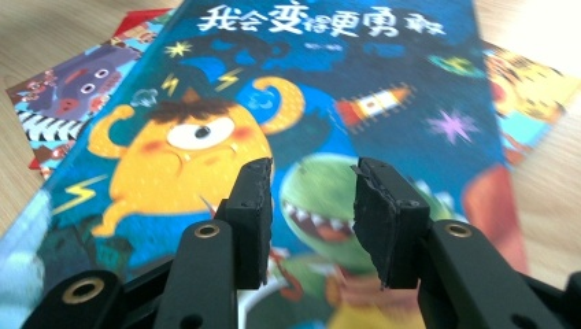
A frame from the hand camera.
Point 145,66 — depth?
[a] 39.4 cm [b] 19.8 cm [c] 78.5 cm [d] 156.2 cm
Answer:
[b]
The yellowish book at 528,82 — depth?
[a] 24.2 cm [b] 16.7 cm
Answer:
[b]
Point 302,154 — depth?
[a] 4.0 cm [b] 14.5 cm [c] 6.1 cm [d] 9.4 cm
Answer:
[b]
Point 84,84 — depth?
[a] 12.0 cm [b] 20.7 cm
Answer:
[b]
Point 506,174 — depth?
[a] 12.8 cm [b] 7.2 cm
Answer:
[a]
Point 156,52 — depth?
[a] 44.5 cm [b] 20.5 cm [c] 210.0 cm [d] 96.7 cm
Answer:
[b]
